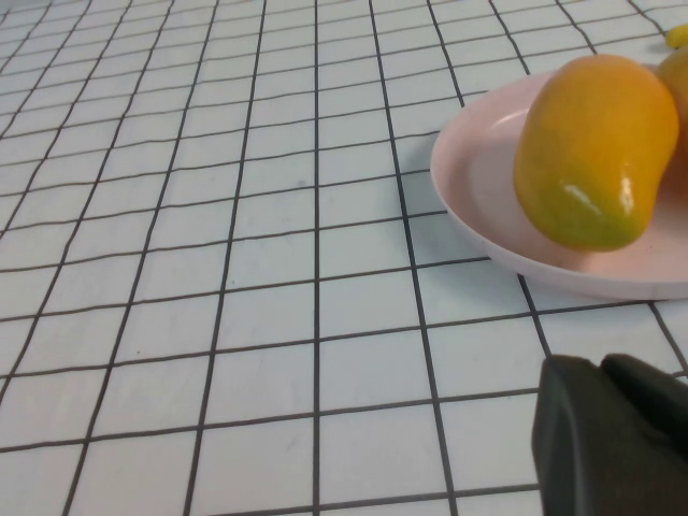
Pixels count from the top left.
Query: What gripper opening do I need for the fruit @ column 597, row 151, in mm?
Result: 62
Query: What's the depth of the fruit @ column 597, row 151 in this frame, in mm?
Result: 262
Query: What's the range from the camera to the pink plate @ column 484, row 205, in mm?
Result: 331
